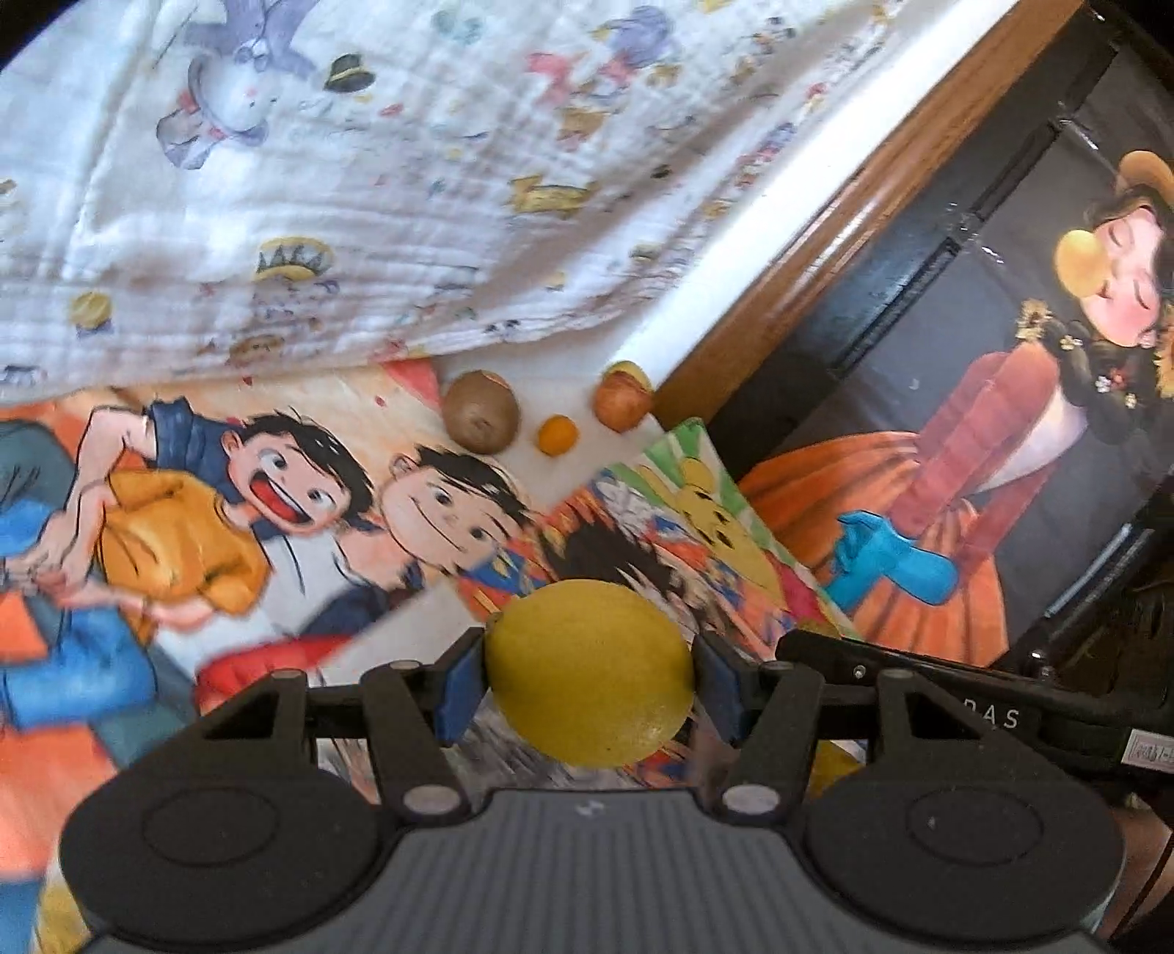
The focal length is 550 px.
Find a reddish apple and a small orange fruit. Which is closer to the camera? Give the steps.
Reddish apple: at (622, 401), depth ≈ 55.7 cm
Small orange fruit: at (558, 435), depth ≈ 42.1 cm
Depths: 42.1 < 55.7
Closer to the camera: small orange fruit
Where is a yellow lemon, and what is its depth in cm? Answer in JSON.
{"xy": [591, 672], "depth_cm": 12.2}
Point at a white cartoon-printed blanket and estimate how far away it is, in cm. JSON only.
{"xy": [331, 184], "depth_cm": 14.8}
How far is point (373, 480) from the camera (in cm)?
26.7
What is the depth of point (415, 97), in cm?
14.1
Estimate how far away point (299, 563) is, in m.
0.197
